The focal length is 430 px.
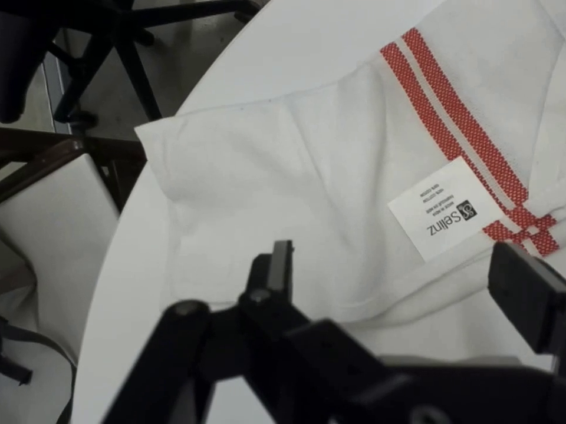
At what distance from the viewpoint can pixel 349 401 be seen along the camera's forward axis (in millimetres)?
72

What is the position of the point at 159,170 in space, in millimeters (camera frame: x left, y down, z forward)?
(100, -34, 361)

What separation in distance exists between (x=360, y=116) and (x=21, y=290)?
2.051ft

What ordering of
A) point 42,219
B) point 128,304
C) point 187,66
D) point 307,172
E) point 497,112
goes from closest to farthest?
point 497,112 → point 307,172 → point 128,304 → point 42,219 → point 187,66

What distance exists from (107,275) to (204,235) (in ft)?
0.36

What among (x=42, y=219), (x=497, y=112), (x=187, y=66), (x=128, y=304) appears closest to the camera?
(x=497, y=112)

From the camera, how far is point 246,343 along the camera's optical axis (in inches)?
4.40

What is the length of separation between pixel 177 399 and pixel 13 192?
0.72 metres

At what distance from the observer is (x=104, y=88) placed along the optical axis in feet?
4.59

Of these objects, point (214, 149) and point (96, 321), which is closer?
point (214, 149)

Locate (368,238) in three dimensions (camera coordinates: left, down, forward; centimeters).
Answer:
(-5.7, 1.8, 28.7)

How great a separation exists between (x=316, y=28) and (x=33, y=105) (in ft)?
4.79

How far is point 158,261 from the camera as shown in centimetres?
36.6

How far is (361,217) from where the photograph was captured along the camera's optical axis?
0.29m

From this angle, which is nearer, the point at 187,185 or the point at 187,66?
the point at 187,185

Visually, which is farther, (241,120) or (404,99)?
(241,120)

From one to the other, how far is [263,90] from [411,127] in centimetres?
11.3

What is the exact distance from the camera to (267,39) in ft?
1.04

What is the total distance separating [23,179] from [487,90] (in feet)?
2.11

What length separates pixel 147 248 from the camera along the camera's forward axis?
0.37 metres

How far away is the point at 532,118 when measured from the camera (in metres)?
0.24

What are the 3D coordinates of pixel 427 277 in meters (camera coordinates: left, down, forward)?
(-0.092, 0.042, 0.271)

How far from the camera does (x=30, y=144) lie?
0.62 meters
